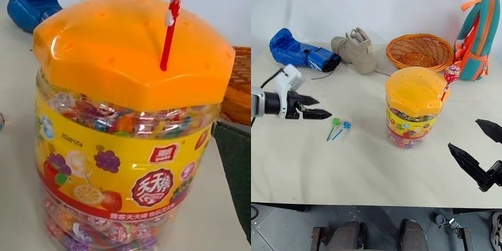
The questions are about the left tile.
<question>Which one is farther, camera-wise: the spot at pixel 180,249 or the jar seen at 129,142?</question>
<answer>spot at pixel 180,249</answer>
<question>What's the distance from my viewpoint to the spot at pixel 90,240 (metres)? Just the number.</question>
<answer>0.265</answer>
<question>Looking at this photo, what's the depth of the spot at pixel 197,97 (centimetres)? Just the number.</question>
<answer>18.6</answer>
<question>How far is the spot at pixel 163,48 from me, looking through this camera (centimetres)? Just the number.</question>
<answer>17.4</answer>
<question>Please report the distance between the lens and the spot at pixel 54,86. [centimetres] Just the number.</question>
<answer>19.9</answer>
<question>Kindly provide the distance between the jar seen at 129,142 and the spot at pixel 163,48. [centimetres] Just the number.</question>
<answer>5.9</answer>
